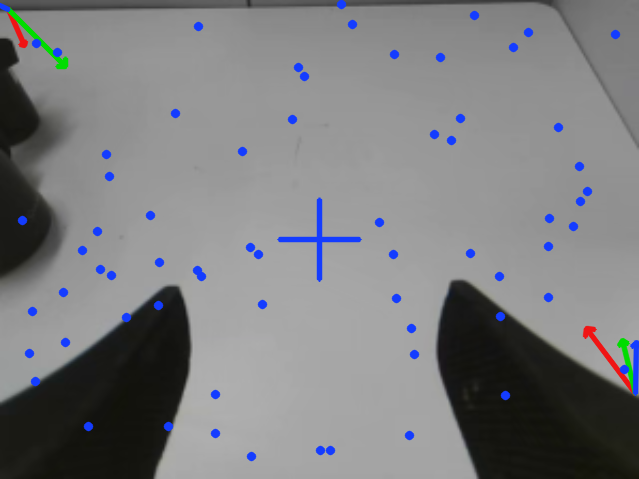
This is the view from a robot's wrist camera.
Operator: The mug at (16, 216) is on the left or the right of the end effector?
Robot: left
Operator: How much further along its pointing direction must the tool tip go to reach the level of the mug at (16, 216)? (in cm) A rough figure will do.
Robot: 24 cm
